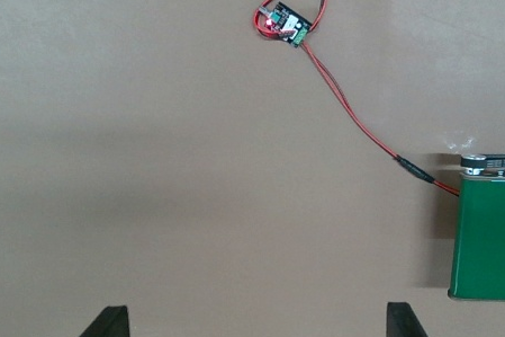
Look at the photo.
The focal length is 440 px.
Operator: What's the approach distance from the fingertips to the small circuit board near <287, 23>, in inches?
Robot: Approximately 15.1 in.
